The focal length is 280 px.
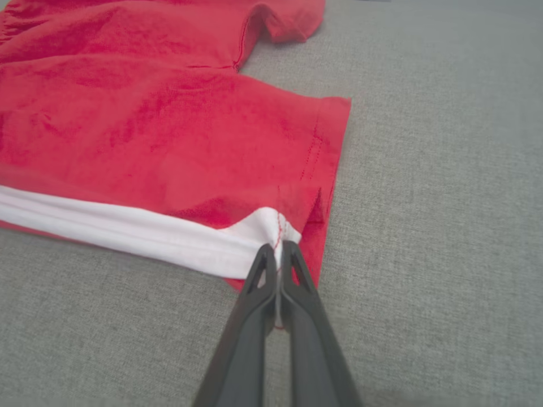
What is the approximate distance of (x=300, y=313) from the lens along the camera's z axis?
0.071m

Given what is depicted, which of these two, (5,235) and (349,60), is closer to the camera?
(5,235)

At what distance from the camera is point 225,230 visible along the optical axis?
5.10 inches

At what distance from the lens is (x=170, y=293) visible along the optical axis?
0.454ft

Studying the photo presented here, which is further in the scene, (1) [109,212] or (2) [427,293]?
(1) [109,212]

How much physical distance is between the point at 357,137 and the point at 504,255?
3.91 inches

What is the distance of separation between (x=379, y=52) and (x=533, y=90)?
0.107m

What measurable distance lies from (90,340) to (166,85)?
0.156 m

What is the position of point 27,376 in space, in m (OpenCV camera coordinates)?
(-0.125, 0.088, 0.132)

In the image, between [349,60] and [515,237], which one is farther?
[349,60]

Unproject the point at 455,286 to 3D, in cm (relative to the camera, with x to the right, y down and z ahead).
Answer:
(8.5, 3.9, 12.4)

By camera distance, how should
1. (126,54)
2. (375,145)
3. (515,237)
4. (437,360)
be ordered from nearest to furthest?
(437,360), (515,237), (375,145), (126,54)

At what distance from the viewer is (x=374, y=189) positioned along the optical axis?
0.154m

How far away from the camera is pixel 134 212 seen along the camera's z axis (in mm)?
145

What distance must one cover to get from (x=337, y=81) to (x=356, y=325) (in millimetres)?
163

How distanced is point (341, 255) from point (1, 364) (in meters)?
0.188

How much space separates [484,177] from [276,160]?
115 mm

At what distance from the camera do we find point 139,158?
0.567ft

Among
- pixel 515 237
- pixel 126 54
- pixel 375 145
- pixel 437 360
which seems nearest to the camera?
pixel 437 360

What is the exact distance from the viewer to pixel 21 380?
13.1 centimetres

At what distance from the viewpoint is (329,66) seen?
0.214 meters

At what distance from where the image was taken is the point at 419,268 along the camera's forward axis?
5.13 inches

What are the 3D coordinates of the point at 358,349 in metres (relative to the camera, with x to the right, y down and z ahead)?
(0.038, 0.064, 0.117)
